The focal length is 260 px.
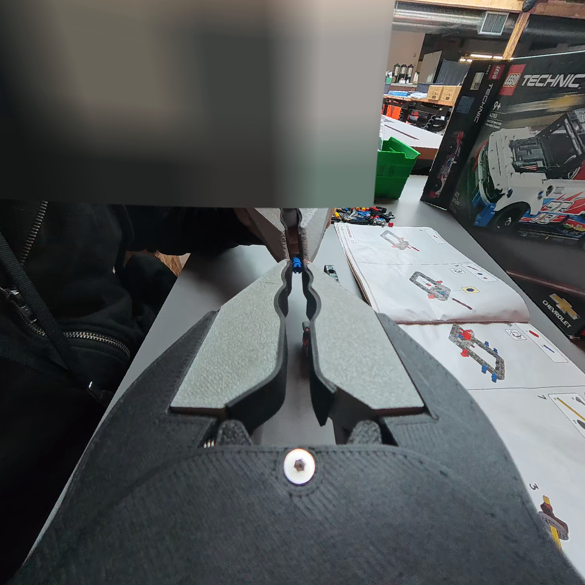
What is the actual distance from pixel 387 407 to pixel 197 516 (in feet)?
0.148

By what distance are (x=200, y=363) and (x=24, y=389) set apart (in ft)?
0.663

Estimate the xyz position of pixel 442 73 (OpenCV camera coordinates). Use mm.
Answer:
(2701, -3951, 4557)

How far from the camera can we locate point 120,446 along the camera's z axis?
58 millimetres

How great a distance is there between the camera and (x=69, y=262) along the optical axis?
0.797 ft

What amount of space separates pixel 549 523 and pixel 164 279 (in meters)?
0.421

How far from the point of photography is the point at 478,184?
0.481 meters

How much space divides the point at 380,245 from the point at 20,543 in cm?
49.4

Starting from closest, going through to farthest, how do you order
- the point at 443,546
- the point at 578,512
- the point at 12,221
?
the point at 443,546, the point at 578,512, the point at 12,221

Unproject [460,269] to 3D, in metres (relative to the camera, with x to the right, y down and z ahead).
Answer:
(0.249, -0.034, 0.380)

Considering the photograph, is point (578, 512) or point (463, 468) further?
point (578, 512)

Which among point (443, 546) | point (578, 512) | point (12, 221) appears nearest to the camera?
point (443, 546)

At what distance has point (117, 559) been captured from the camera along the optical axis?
1.59 inches

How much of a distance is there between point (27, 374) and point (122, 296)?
129 mm

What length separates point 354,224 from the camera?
19.61 inches

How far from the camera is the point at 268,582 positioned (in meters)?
0.038

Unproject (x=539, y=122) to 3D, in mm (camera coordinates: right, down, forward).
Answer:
(353, -242, 359)

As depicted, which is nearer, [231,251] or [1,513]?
[1,513]

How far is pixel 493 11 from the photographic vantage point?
15.748ft

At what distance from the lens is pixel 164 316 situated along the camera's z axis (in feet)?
0.960

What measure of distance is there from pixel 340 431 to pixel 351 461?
16.3 centimetres

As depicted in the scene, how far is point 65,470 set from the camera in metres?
0.205

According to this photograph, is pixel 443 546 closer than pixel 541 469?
Yes
